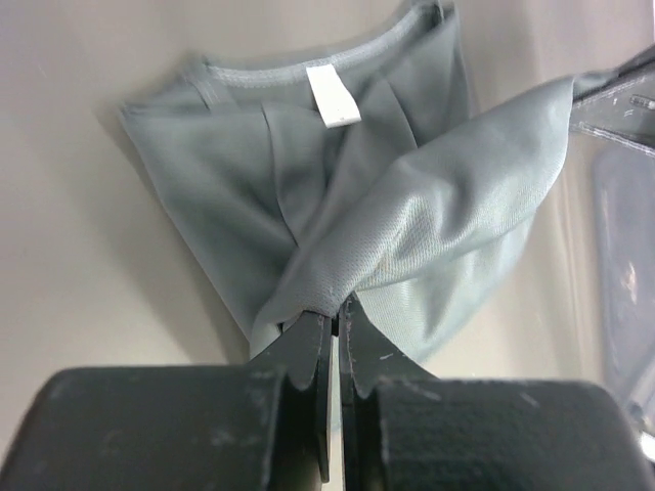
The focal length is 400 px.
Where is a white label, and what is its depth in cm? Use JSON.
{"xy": [338, 106], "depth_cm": 23.0}
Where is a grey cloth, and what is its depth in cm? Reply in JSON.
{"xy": [403, 207], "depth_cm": 14.3}
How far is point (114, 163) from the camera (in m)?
0.174
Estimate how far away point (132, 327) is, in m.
0.186
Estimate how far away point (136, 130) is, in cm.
17.3
